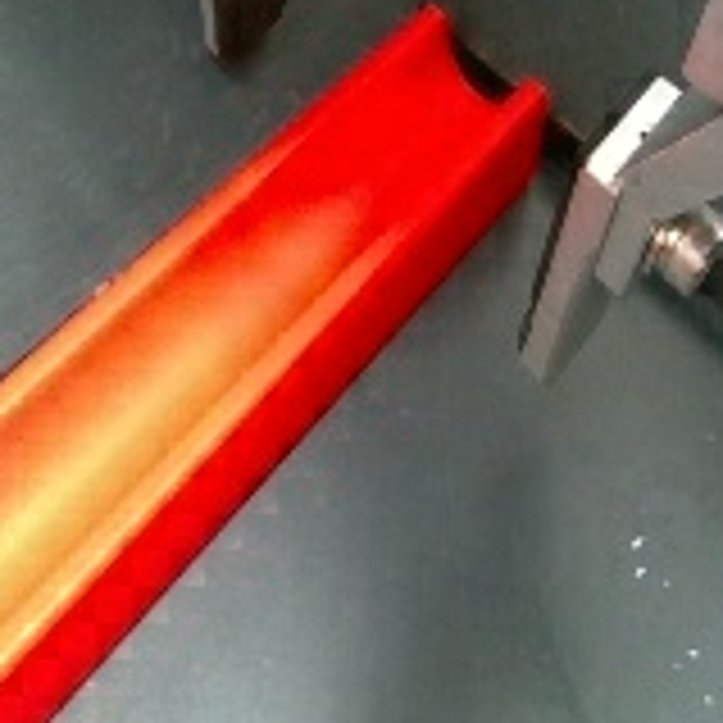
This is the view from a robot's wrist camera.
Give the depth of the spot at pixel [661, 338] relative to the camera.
16.4 centimetres
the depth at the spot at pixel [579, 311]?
12.6 centimetres
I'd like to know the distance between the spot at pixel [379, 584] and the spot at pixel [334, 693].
1.8 centimetres
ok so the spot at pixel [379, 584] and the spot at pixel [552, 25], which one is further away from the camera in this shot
The spot at pixel [552, 25]
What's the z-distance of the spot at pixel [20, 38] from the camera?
14.5 centimetres
